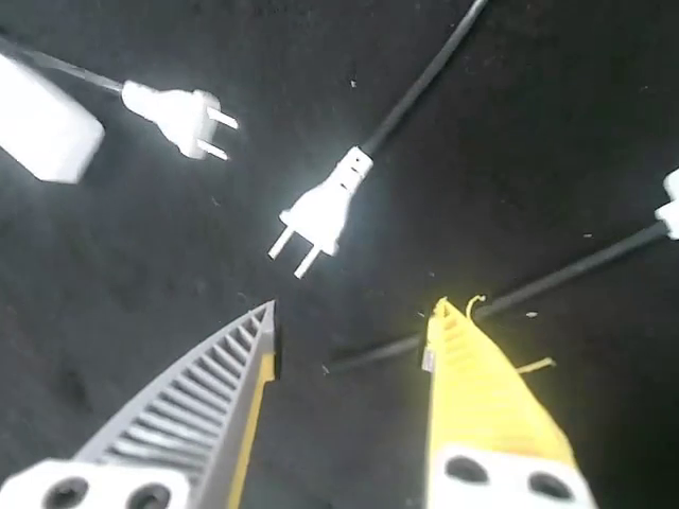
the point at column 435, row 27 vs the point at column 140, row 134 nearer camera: point at column 435, row 27
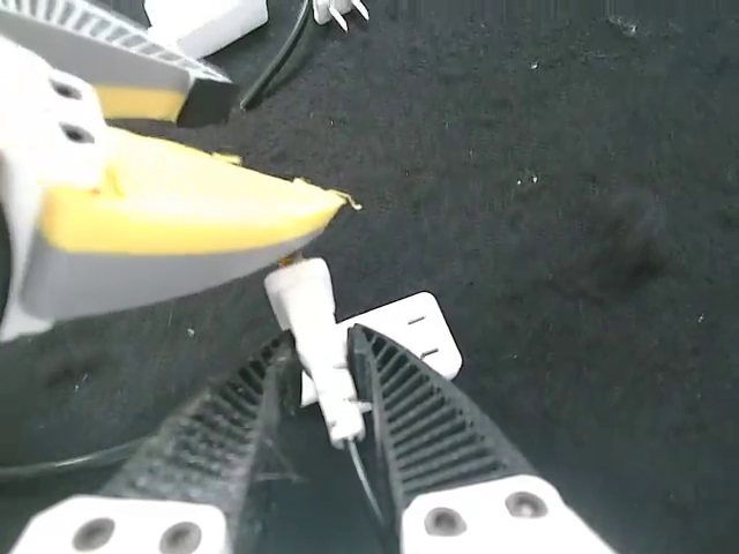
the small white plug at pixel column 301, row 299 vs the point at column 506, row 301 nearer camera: small white plug at pixel column 301, row 299
